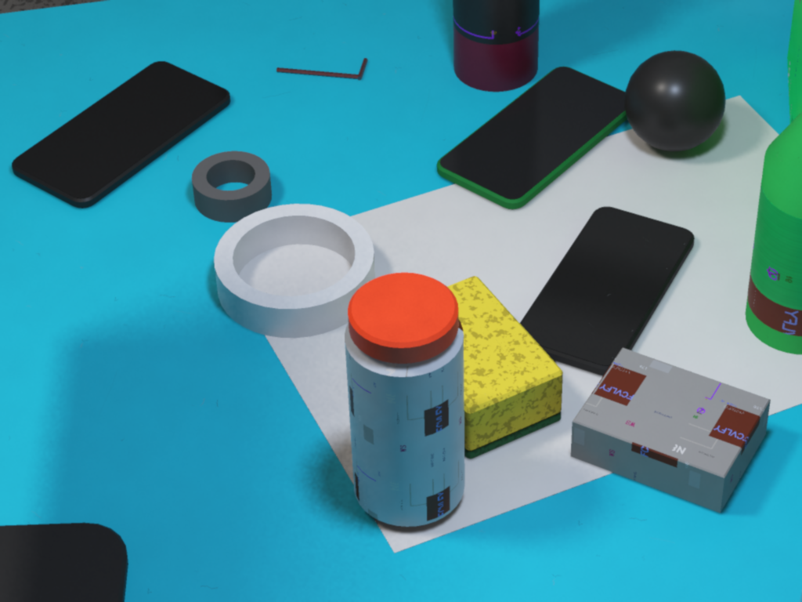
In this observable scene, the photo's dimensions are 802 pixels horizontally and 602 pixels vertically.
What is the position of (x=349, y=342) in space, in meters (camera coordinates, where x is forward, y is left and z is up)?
(1.023, 0.026, -0.022)

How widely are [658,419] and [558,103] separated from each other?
32.6 cm

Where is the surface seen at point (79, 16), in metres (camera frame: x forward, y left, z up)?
(1.469, 0.239, 0.211)

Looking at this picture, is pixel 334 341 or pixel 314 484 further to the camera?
pixel 334 341

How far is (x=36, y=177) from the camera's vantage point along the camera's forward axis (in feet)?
4.32

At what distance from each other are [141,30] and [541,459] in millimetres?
513

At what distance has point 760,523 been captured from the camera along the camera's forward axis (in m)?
1.09

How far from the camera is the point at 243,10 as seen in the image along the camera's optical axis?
1.47 m

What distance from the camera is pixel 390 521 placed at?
1083 mm

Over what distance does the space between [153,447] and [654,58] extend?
1.398ft

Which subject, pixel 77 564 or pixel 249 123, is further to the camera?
pixel 249 123

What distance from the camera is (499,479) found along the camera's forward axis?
3.659 feet

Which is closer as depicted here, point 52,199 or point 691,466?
point 691,466

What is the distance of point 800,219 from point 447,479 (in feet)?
0.82

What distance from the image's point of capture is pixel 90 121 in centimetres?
136.0

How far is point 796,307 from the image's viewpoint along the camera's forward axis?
3.801 feet

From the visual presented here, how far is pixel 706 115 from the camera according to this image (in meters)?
1.29
